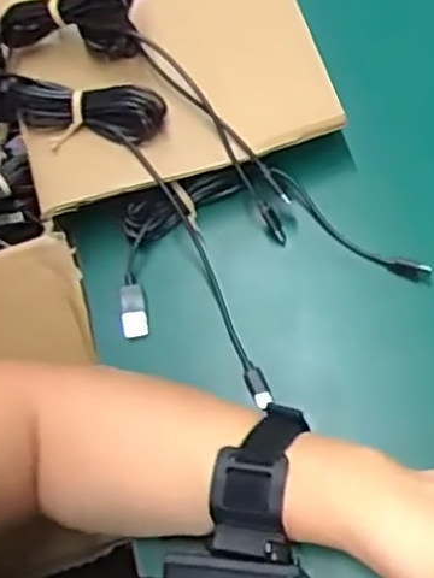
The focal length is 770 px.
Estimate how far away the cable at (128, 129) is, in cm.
45.9
